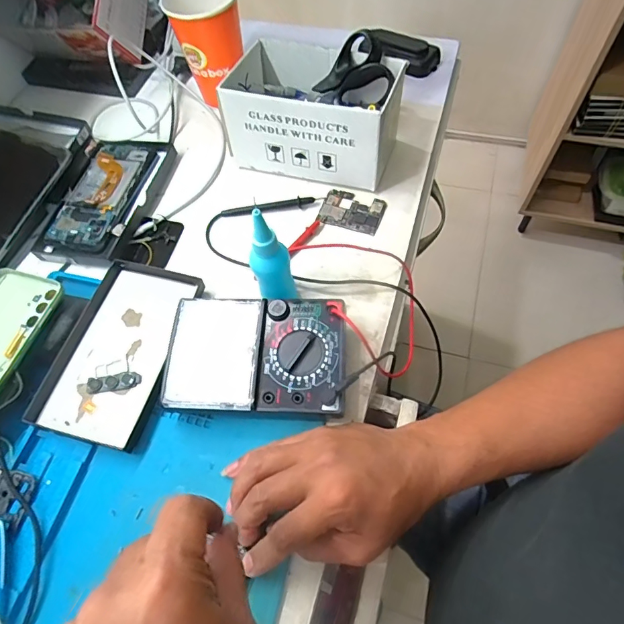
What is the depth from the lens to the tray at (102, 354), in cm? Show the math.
Opposite edges: (159, 269), (75, 437)
Physical size across the line of sight ≈ 17.6 cm
Size in the image = √((159 − 75)² + (437 − 269)²) = 188 px
Focal length ≈ 440 px
Depth = focal length × physical size / size in the image = 440 × 17.6 / 188 = 41.2 cm
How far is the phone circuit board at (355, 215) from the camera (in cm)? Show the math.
Opposite edges: (321, 205), (381, 220)
Physical size across the line of sight ≈ 6.8 cm
Size in the image = √((381 − 321)² + (220 − 205)²) = 62 px
Depth = focal length × physical size / size in the image = 440 × 6.8 / 62 = 48.3 cm
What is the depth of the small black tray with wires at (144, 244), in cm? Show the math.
Opposite edges: (110, 257), (183, 225)
Physical size across the line of sight ≈ 8.9 cm
Size in the image = √((183 − 110)² + (257 − 225)²) = 80 px
Depth = focal length × physical size / size in the image = 440 × 8.9 / 80 = 49.0 cm
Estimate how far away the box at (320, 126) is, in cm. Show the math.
Opposite edges: (217, 93), (398, 126)
Physical size across the line of sight ≈ 20.4 cm
Size in the image = √((398 − 217)² + (126 − 93)²) = 184 px
Depth = focal length × physical size / size in the image = 440 × 20.4 / 184 = 48.8 cm
